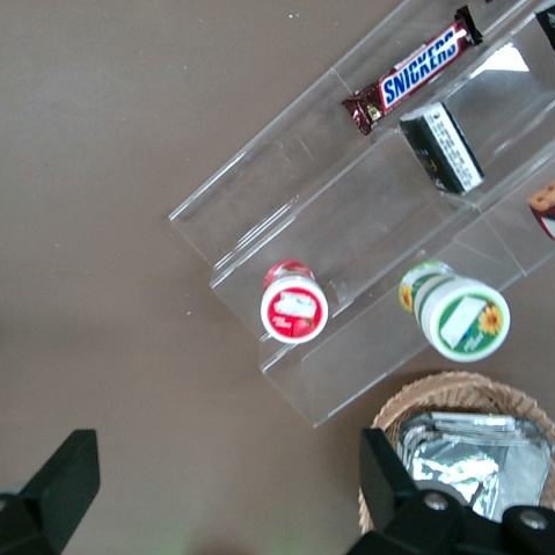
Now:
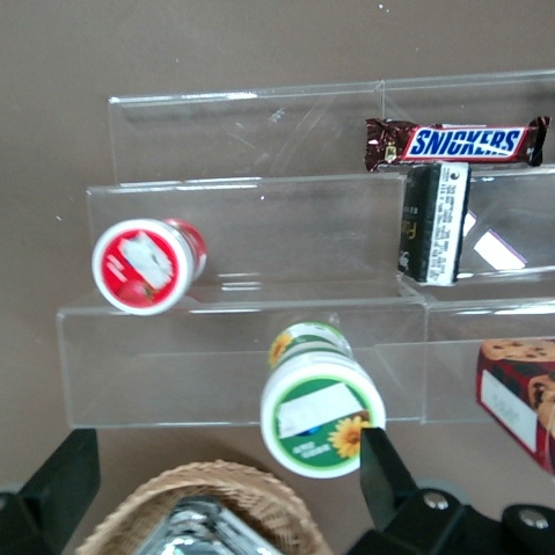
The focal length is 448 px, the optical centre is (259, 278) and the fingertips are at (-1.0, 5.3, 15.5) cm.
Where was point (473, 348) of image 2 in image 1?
[523, 203]
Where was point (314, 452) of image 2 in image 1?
[476, 342]
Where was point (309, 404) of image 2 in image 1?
[455, 320]
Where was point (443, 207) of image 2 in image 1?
[443, 140]
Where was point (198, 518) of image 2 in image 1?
[421, 429]
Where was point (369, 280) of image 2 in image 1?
[424, 209]
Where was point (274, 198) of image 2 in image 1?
[326, 205]
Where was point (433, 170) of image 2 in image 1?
[421, 122]
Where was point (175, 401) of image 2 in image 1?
[365, 369]
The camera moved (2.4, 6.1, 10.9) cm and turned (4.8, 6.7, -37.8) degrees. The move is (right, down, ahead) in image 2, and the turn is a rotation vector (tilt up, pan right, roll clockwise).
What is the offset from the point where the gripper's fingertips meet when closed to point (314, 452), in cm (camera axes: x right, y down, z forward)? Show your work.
Same point in image 1: (476, 342)
Lens distortion: small, but the shift is too small to rely on once the turn is undone
Depth: about 19.8 cm
Right of the camera = (x - centre x) * depth / focal length = (314 - 259) * 19.8 / 448 = 2.4 cm
Down from the camera = (y - centre y) * depth / focal length = (452 - 278) * 19.8 / 448 = 7.7 cm
From the fingertips = (right, down, depth) - fingertips = (2.4, 7.7, 19.8) - (-1.0, 5.3, 15.5) = (3.4, 2.4, 4.3) cm
Between the fingers? no
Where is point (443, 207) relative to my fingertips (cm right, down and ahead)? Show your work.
Same point in image 1: (443, 140)
Lens distortion: small
With the camera's turn undone = (443, 140) rotated by (-4.8, -6.7, 37.8) degrees = (417, 299)
Disparity in y = 299 - 207 = 92 px
Pixels from centre = 299 - 278 = 21 px
Depth = (focal length * move down - pixels from centre * move ahead) / disparity = (448 * 6.1 - 21 * 10.9) / 92 = (2732.8 - 228.9) / 92 = 2503.9 / 92 = 27.2 cm
Right of the camera = (x - centre x) * depth / focal length = (443 - 259) * 27.2 / 448 = 11.2 cm
Down from the camera = (y - centre y) * depth / focal length = (207 - 278) * 27.2 / 448 = -4.3 cm
From the fingertips = (right, down, depth) - fingertips = (11.2, -4.3, 27.2) - (-1.0, 5.3, 15.5) = (12.2, -9.6, 11.7) cm
Between the fingers? no
